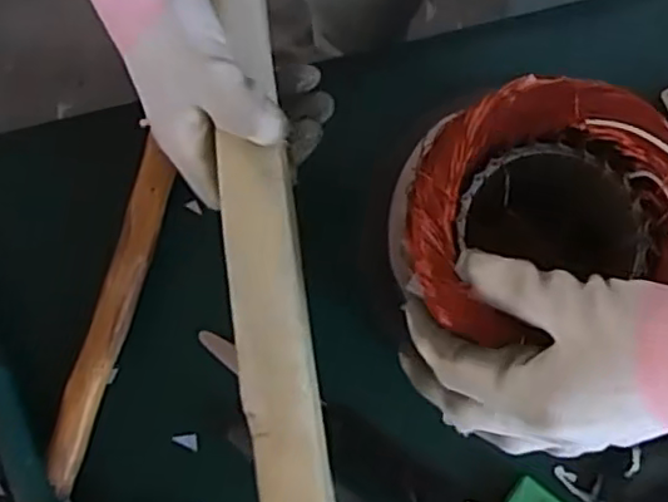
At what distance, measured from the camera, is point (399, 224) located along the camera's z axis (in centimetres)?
34.4

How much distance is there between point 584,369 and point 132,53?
0.236 meters

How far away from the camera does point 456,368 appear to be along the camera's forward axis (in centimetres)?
30.2

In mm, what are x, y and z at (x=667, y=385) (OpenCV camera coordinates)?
(118, 47, 255)

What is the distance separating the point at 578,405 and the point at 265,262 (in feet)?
0.493

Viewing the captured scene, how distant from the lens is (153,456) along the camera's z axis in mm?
465

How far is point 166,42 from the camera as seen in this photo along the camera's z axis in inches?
12.91

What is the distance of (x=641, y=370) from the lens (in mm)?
260

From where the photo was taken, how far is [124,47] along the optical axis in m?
0.345

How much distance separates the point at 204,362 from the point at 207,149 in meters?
0.160

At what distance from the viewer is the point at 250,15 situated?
378mm

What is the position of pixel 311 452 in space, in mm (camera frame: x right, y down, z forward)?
(-8, 84, 325)

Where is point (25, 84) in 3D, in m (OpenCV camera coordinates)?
(-0.514, -0.284, 1.296)

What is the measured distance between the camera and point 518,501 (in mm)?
422

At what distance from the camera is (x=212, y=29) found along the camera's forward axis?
337 mm

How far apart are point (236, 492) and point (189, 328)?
0.101 metres

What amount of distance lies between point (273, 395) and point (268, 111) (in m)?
0.125
